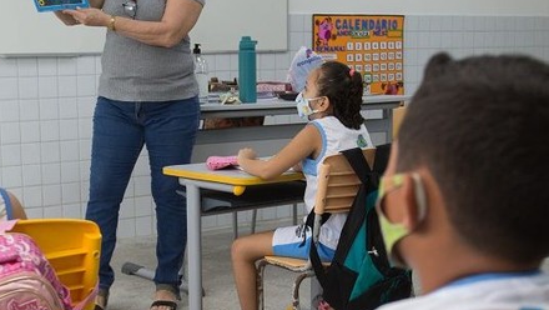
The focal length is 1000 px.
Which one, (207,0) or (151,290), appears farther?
(207,0)

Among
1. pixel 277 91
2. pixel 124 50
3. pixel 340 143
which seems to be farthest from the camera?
pixel 277 91

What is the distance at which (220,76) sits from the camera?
6000 millimetres

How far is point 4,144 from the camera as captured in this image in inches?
207

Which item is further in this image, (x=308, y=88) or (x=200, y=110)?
(x=200, y=110)

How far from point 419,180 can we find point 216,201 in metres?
3.18

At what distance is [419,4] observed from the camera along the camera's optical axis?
22.8 feet

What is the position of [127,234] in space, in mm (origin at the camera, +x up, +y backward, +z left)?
(-457, -5766, 846)

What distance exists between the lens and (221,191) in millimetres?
3618

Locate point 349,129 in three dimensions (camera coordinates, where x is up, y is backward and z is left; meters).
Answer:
(0.09, -3.45, -0.26)

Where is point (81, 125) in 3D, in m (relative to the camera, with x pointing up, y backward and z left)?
(0.16, -5.51, 1.06)

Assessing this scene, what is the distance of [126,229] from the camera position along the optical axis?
575 cm

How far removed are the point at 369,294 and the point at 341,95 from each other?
2.38ft

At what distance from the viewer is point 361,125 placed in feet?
11.6

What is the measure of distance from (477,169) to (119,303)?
3613 millimetres

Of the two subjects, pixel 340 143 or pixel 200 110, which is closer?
pixel 340 143

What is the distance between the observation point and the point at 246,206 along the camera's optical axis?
3693 millimetres

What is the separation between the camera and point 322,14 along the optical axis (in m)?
6.42

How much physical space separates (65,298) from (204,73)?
404 centimetres

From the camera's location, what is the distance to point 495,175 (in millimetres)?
923

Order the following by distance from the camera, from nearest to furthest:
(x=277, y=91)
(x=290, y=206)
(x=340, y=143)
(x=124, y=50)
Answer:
(x=340, y=143)
(x=124, y=50)
(x=277, y=91)
(x=290, y=206)

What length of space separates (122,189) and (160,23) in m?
0.73

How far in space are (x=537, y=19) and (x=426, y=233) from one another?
7114 mm
